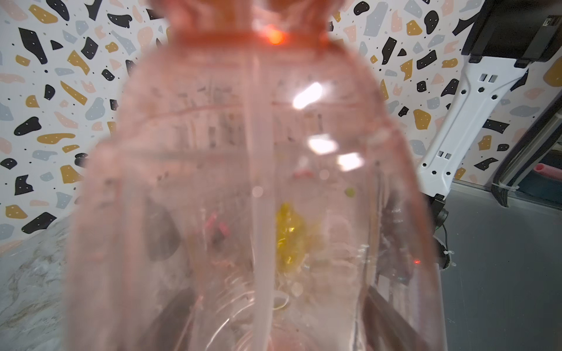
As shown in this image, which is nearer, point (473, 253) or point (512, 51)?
point (512, 51)

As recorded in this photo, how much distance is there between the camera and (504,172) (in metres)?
0.539

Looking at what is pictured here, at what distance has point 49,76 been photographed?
1.454 feet

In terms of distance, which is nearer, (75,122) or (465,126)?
(465,126)

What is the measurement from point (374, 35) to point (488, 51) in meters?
0.348

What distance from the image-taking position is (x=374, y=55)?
559 mm

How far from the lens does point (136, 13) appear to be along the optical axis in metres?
0.542

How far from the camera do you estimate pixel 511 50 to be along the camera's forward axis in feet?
0.823

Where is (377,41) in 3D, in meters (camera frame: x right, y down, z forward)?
(0.274, -0.364, 0.541)

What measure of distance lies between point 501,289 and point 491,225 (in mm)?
183

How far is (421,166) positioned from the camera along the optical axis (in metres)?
0.343

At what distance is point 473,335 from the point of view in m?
0.324

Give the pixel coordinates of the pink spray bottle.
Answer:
(182,182)

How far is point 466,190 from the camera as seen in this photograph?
23.34 inches

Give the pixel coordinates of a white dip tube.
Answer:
[258,212]

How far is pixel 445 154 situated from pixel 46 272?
0.780 m

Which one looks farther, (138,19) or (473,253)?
(138,19)

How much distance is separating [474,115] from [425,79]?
31.9 centimetres

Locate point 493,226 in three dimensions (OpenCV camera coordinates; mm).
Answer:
(540, 101, 490)
